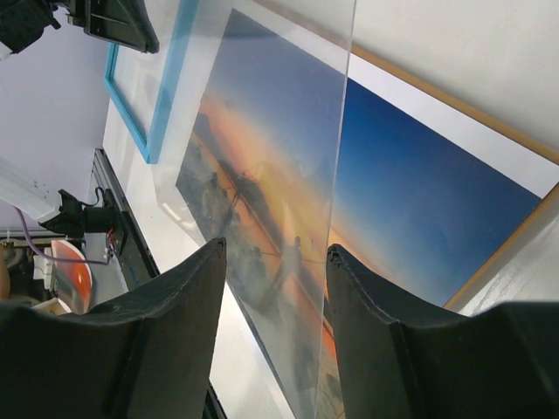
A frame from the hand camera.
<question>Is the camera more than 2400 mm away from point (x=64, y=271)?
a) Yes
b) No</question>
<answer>b) No</answer>
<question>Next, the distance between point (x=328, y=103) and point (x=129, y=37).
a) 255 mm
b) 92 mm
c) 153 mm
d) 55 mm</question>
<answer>a) 255 mm</answer>
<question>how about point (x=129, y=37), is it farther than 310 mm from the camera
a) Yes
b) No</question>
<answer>a) Yes</answer>
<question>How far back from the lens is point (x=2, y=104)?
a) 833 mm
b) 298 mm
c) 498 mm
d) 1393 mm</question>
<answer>a) 833 mm</answer>
